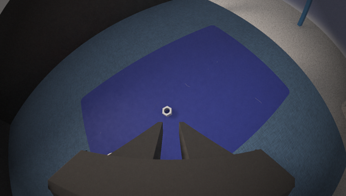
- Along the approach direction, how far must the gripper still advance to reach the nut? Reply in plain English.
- 11.2 cm in the pointing direction.
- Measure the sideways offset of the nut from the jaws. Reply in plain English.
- Estimate: 0.7 cm left.
